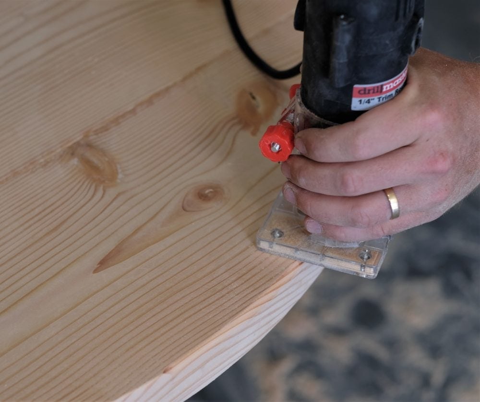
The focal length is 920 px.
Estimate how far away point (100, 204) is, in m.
0.69
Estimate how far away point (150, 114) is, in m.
0.75
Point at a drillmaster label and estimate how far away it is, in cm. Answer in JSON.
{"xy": [377, 92], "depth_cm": 56.8}
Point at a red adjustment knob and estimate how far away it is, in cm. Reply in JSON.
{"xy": [278, 142], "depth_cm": 61.7}
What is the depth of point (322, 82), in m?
0.57
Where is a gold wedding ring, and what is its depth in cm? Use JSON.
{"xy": [392, 202], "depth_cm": 61.8}
